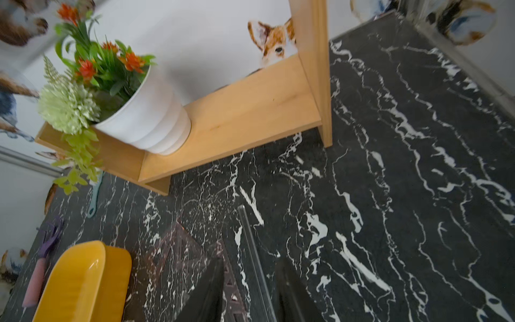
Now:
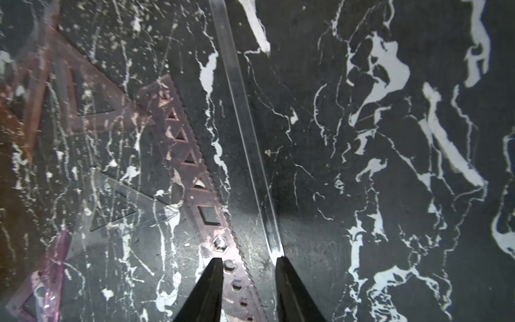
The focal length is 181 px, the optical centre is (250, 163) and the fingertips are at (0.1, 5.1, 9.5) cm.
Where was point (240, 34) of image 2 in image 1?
[250, 218]
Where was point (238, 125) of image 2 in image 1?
[252, 261]
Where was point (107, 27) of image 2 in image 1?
[198, 220]
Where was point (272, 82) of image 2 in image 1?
[266, 238]
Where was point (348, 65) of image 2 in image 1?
[298, 227]
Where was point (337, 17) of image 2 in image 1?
[289, 207]
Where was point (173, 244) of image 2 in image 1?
out of view
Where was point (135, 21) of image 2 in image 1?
[209, 216]
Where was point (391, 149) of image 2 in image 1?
[330, 269]
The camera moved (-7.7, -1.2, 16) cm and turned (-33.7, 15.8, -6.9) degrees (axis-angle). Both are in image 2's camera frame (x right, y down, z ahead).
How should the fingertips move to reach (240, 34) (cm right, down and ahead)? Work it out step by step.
Same point in image 1: (250, 218)
Lens distortion: small, but non-square pixels can throw off triangulation
Estimated depth ≈ 13.6 cm
Right of the camera ≈ -0.7 cm
Down from the camera ≈ -9.0 cm
From the fingertips = (right, down, depth) - fingertips = (-0.7, -9.0, 13.6) - (0.1, 5.1, 9.5) = (-0.8, -14.1, 4.1) cm
Is that point where the fingertips would close? no
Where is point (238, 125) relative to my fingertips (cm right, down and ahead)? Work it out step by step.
Same point in image 1: (252, 261)
Lens distortion: small
With the camera's turn undone = (252, 261) rotated by (33.7, -15.8, 6.9) degrees = (198, 144)
Disparity in x = 198 - 238 = -40 px
Pixels from centre = 198 - 250 = -52 px
Depth = (focal length · move right - pixels from centre · move ahead) / disparity = (181 · (-7.7) - (-52) · 16) / (-40) = (-1393.7 - (-832)) / (-40) = -561.7 / (-40) = 14.0 cm
Right of the camera ≈ -0.9 cm
Down from the camera ≈ -2.7 cm
From the fingertips = (right, down, depth) - fingertips = (-0.9, -2.7, 14.0) - (0.1, 5.1, 9.5) = (-1.0, -7.8, 4.5) cm
Is that point where the fingertips would close? no
